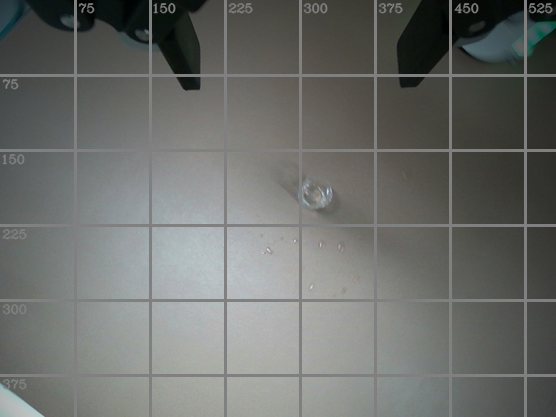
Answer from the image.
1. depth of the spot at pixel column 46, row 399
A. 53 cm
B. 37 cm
A
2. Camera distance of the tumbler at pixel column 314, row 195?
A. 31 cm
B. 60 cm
B
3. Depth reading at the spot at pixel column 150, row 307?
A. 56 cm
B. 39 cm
A
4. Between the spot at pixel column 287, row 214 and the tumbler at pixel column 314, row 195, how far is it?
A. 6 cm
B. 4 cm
A
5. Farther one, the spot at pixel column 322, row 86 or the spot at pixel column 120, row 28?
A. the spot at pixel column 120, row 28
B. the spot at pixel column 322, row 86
B
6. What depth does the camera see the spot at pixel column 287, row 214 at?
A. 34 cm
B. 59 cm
B
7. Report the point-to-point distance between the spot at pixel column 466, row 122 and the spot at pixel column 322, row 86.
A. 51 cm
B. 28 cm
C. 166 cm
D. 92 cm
B
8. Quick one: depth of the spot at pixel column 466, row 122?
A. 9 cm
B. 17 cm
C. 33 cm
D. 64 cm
D
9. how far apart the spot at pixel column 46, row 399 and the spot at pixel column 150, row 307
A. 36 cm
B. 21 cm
B
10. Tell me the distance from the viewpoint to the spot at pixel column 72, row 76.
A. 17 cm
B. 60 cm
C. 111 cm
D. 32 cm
B
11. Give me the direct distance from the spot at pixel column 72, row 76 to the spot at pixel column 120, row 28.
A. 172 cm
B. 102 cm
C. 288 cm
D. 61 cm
D
